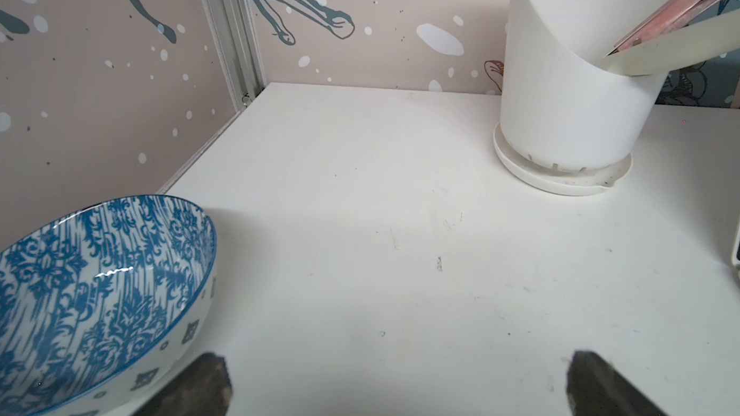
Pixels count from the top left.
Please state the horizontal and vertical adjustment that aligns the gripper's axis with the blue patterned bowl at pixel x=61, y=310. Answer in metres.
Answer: To line the gripper up with the blue patterned bowl at pixel x=61, y=310 in its own frame, it should move 0.19 m to the left and 0.07 m down.
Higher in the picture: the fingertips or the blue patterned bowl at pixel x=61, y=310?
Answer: The blue patterned bowl at pixel x=61, y=310 is higher in the picture.
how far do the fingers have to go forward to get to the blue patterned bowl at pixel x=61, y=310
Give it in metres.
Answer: Along the gripper's pointing direction, the blue patterned bowl at pixel x=61, y=310 lies ahead of the fingertips by 0.08 m.
